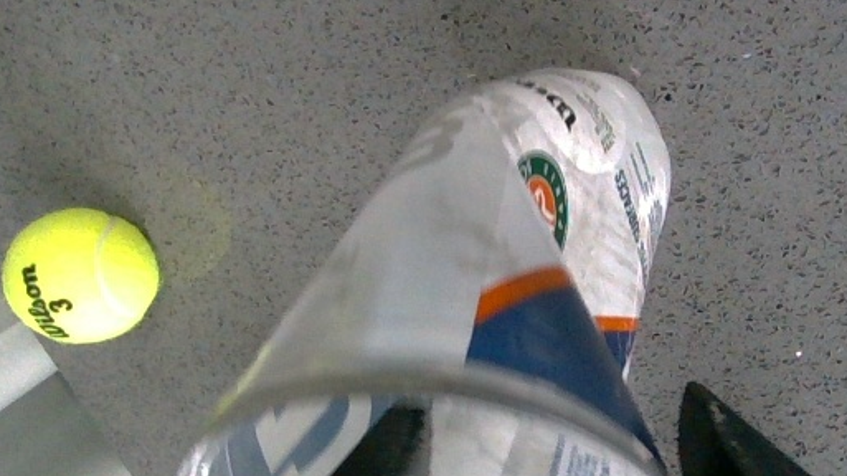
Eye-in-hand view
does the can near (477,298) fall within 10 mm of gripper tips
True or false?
False.
